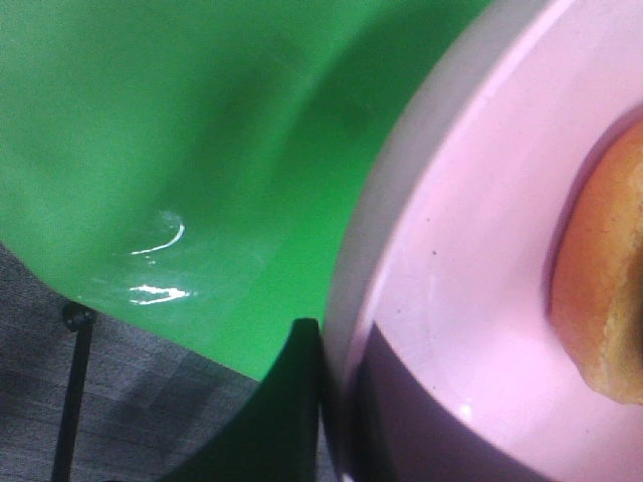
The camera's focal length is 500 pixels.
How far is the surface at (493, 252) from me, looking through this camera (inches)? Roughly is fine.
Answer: 6 inches.
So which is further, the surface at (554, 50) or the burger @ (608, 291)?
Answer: The burger @ (608, 291).
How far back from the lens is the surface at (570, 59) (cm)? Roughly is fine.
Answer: 12 centimeters.
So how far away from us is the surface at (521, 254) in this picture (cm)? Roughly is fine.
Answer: 15 centimeters.
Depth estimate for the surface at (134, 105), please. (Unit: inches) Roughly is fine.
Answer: 6 inches.
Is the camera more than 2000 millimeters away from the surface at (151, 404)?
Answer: Nope.
